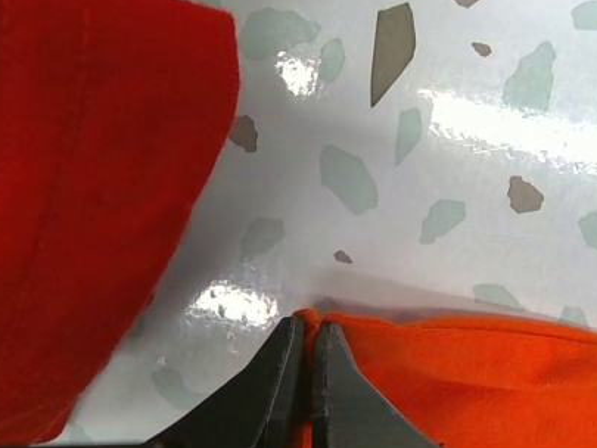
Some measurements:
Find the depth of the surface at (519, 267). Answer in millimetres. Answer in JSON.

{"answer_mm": 154}

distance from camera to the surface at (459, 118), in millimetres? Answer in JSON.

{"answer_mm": 151}

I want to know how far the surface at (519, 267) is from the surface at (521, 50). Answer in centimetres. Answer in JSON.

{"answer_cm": 5.8}

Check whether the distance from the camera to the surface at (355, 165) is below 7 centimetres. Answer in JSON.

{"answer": false}

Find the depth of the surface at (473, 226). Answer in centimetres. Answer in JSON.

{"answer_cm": 15.4}

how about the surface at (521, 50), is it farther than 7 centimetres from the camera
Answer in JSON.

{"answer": true}

